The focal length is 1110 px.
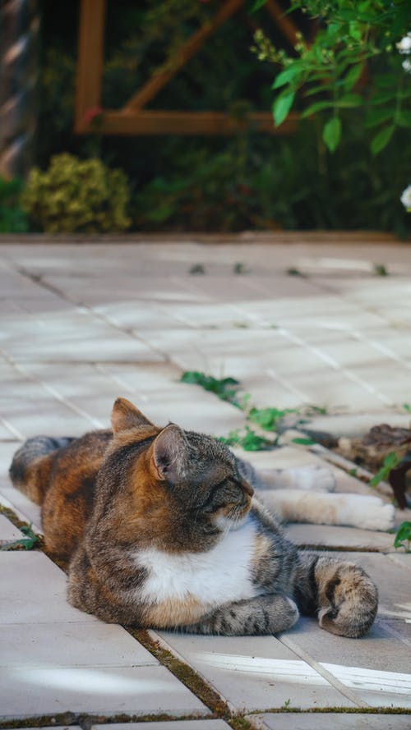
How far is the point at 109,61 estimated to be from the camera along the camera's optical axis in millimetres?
11297

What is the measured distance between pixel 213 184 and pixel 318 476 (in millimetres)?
6517

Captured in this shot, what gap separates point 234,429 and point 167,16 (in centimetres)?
704

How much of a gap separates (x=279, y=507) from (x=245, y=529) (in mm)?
671

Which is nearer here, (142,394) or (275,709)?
(275,709)

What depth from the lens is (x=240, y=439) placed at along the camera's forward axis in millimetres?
4734

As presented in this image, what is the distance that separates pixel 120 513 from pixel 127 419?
17.7 inches

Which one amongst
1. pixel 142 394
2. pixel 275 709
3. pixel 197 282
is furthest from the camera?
pixel 197 282

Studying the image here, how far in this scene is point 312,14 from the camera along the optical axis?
391 centimetres

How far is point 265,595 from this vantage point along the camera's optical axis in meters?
3.19

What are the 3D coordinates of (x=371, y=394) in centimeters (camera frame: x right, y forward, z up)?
(83, 555, -15)

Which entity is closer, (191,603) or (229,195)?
(191,603)

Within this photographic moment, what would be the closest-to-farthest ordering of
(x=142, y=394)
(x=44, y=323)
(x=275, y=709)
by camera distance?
1. (x=275, y=709)
2. (x=142, y=394)
3. (x=44, y=323)

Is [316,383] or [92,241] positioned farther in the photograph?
[92,241]

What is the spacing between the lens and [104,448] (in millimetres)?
3719

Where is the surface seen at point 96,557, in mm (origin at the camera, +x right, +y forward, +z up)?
(-310, 3158, -551)

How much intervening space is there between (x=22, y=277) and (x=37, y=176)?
7.27 feet

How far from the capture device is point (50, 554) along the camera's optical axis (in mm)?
3566

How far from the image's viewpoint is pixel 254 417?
503 centimetres

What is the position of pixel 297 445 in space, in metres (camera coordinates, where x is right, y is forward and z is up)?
(0.40, 4.79, -0.35)

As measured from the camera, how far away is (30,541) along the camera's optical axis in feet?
11.8

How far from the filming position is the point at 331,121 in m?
4.07

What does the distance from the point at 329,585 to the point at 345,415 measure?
205 cm
